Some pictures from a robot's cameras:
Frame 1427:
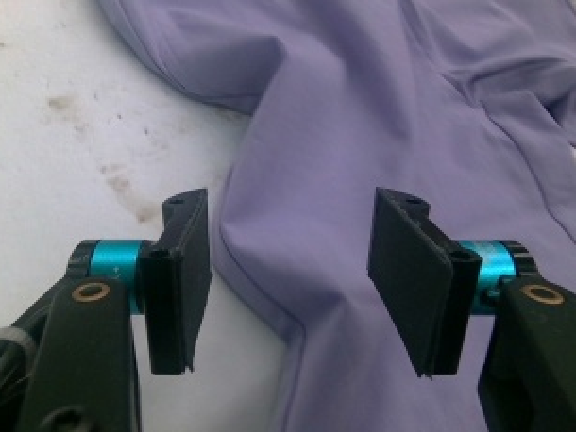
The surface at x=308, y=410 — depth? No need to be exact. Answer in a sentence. The z-distance from the camera to the surface at x=308, y=410 is 11cm.
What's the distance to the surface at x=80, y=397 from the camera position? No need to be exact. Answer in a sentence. The distance between the lens and the surface at x=80, y=397 is 5cm.
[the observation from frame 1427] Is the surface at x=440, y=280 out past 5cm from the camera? yep
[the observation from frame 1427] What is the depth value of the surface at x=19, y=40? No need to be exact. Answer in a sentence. In camera coordinates, the surface at x=19, y=40 has a depth of 18cm.
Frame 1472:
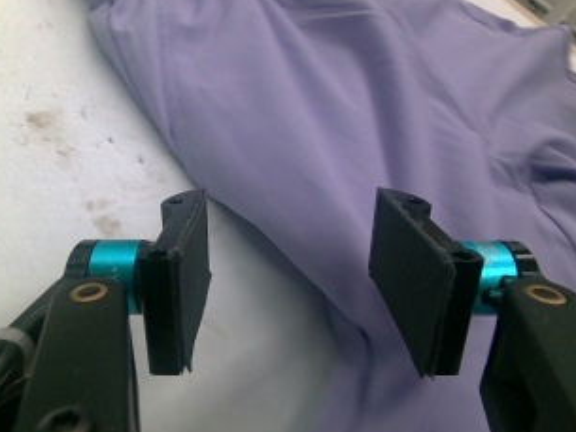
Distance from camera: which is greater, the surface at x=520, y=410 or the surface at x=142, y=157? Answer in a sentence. Depth comparison of the surface at x=520, y=410 and the surface at x=142, y=157: the farther is the surface at x=142, y=157.
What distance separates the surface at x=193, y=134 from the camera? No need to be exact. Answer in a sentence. The surface at x=193, y=134 lies at roughly 15cm from the camera.
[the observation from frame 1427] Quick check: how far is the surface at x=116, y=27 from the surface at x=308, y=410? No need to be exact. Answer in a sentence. The 3D distance between the surface at x=116, y=27 and the surface at x=308, y=410 comes to 20cm.
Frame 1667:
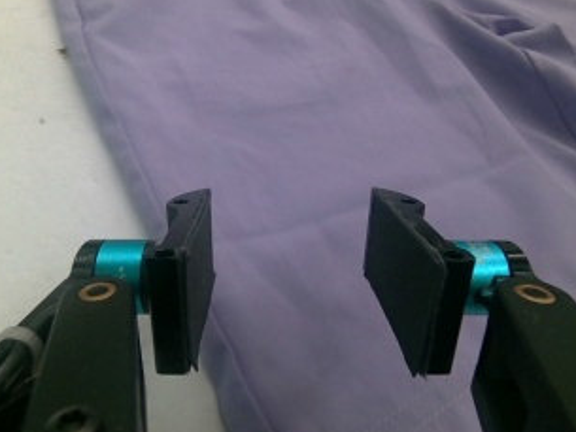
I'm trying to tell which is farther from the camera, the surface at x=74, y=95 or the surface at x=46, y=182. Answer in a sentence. Of the surface at x=74, y=95 and the surface at x=46, y=182, the one with the larger depth is the surface at x=74, y=95.
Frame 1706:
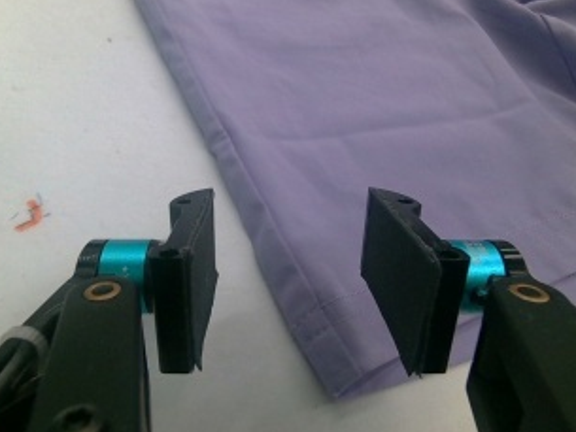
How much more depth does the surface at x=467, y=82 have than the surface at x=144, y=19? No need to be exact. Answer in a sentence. The depth offset of the surface at x=467, y=82 relative to the surface at x=144, y=19 is 3cm.
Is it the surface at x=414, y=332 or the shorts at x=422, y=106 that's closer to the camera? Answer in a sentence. Looking at the surface at x=414, y=332 and the shorts at x=422, y=106, the camera sits closer to the surface at x=414, y=332.
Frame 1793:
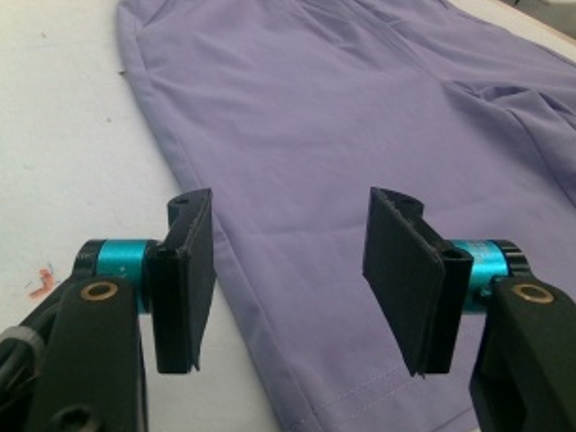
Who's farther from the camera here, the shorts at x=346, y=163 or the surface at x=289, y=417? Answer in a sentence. From the camera's viewpoint, the farther of the shorts at x=346, y=163 and the surface at x=289, y=417 is the shorts at x=346, y=163.
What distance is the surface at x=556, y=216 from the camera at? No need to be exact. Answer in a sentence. Seen from the camera, the surface at x=556, y=216 lies at a depth of 24cm.
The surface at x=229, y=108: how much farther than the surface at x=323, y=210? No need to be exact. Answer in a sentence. Relative to the camera, the surface at x=229, y=108 is deeper than the surface at x=323, y=210 by 3cm.
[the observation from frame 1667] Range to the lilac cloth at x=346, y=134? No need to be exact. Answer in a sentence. The lilac cloth at x=346, y=134 is at a depth of 18cm.
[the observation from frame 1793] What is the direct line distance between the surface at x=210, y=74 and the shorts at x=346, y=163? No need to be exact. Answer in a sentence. Measured point to point, the surface at x=210, y=74 and the shorts at x=346, y=163 are 10cm apart.
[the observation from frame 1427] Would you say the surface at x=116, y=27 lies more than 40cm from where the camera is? nope
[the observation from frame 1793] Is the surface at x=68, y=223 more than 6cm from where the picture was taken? yep
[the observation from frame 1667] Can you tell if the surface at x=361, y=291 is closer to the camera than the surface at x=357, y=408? nope
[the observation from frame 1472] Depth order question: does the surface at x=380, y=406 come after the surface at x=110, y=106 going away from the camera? nope
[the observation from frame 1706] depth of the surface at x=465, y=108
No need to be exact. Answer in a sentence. The surface at x=465, y=108 appears at a camera distance of 21cm.
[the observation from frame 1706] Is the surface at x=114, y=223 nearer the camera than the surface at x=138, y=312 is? nope
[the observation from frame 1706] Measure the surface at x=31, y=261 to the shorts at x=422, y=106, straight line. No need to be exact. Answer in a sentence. In the real scene, the surface at x=31, y=261 and the shorts at x=422, y=106 are separated by 17cm, point to point.
